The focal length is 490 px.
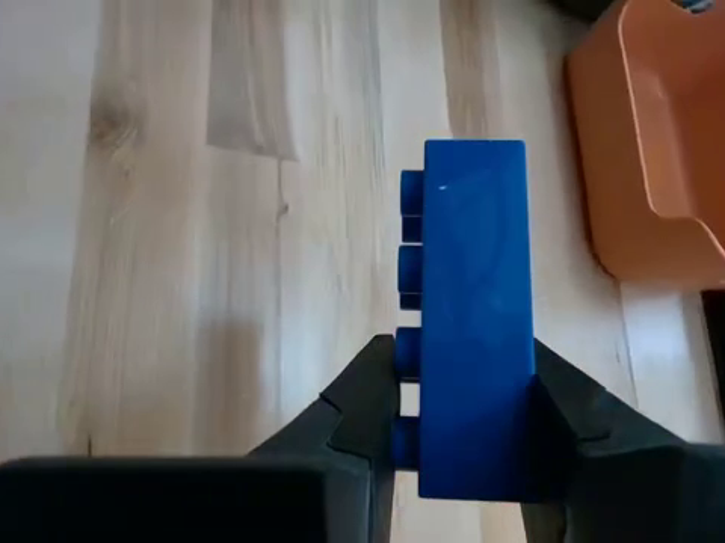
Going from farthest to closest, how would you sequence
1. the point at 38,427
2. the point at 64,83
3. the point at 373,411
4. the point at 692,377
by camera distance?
the point at 692,377 → the point at 64,83 → the point at 38,427 → the point at 373,411

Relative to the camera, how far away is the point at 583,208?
0.315m

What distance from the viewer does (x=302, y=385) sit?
0.681 ft

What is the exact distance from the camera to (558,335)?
28.0cm

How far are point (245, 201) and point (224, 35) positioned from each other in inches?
3.15

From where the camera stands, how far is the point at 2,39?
0.189 meters

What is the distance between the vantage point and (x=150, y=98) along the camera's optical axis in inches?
8.17

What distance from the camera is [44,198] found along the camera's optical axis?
18.3cm

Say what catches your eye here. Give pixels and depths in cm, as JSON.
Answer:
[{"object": "blue block", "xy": [473, 302], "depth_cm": 8.6}]

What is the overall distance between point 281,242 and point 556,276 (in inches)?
6.64

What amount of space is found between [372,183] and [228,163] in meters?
0.070

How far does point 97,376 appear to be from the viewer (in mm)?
177

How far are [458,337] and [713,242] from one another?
0.216 meters

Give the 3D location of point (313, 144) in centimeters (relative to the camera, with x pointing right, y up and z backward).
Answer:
(-2.3, 6.1, -23.7)

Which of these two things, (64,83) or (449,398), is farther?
(64,83)

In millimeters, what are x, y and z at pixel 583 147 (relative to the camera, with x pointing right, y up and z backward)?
(145, 82, -315)

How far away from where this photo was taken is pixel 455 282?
3.46 inches

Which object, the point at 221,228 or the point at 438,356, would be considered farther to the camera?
the point at 221,228
